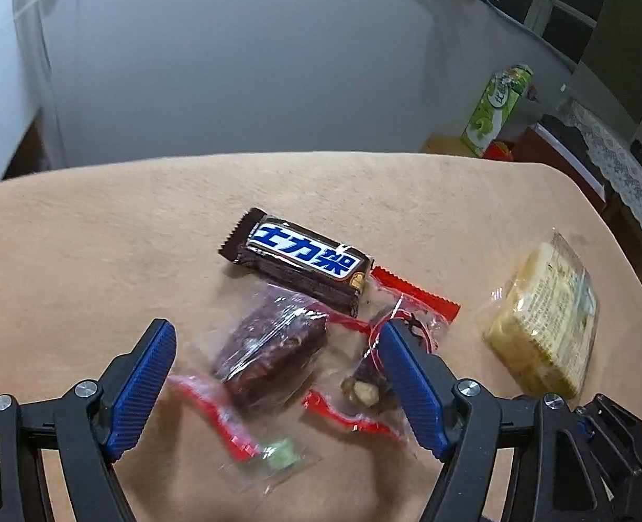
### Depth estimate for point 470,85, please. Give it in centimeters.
74.8 centimeters

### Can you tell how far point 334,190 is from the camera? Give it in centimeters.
22.2 centimeters

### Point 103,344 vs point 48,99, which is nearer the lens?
point 103,344

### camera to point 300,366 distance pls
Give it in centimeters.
12.7 centimeters

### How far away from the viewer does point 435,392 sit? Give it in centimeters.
8.0 centimeters

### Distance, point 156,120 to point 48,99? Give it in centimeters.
24.2 centimeters

